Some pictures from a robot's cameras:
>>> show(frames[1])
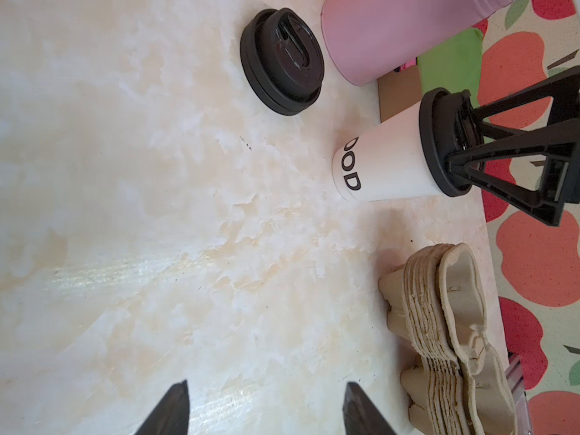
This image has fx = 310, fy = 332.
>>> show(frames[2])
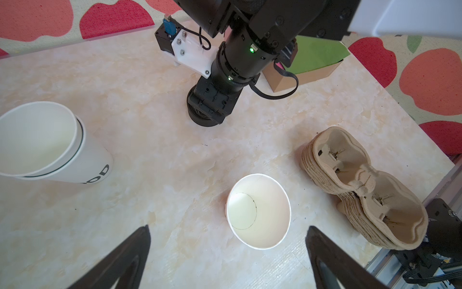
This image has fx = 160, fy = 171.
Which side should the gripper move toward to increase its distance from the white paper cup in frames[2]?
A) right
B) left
A)
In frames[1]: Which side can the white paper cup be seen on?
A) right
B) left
A)
